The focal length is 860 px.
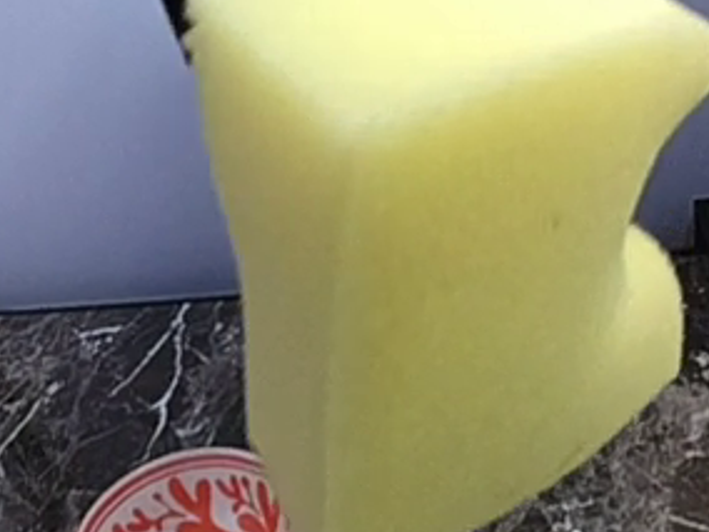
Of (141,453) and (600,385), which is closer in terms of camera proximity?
(600,385)

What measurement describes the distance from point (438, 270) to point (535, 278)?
0.051 feet

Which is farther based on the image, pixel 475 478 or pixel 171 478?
pixel 171 478

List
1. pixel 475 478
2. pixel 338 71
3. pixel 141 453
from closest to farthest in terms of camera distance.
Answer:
pixel 338 71 < pixel 475 478 < pixel 141 453

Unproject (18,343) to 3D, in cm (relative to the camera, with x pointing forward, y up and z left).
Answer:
(68.6, -6.8, 28.3)

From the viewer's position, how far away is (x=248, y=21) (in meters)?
0.071

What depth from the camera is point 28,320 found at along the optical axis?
2.347ft

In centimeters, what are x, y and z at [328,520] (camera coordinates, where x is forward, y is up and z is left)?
(9.5, -2.9, 0.3)

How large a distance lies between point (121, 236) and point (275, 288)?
71.3 cm

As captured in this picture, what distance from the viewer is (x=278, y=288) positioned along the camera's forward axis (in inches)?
3.18

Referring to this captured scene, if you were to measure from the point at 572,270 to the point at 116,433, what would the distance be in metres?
0.514

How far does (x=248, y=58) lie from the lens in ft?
0.230

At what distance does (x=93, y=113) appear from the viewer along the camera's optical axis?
707 mm

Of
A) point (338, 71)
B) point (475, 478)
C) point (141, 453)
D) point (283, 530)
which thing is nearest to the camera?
point (338, 71)

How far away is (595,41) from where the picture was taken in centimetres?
7.4

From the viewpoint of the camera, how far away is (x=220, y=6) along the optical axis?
0.074 m

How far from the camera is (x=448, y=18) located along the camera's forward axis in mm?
73

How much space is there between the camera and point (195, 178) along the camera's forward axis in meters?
0.718

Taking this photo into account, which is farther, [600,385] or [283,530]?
[283,530]

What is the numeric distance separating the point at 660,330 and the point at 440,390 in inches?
1.72

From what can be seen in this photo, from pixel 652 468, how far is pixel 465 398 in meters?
0.378

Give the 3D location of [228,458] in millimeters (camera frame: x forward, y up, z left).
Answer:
(430, -98, 65)

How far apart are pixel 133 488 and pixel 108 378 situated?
0.202m
